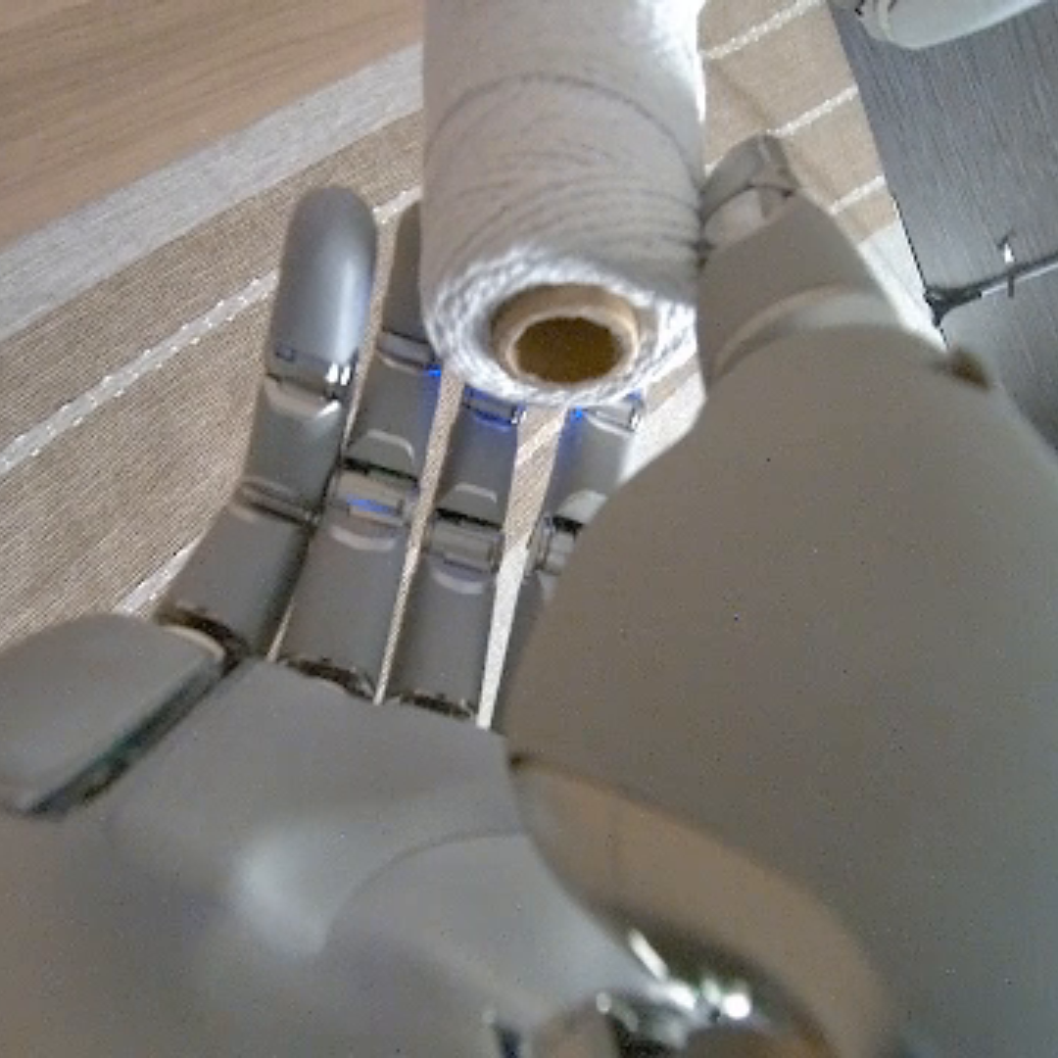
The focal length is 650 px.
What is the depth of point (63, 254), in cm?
40.1
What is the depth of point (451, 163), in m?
0.100
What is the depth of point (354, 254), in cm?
11.0
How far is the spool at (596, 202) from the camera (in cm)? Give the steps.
True size ≈ 4.3 cm
Edges: (421, 202), (700, 202)
Size in pixels = 700 - 421 = 279 px
Distance = focal length · true size / size in pixels = 650 · 4.3 / 279 = 10.0 cm
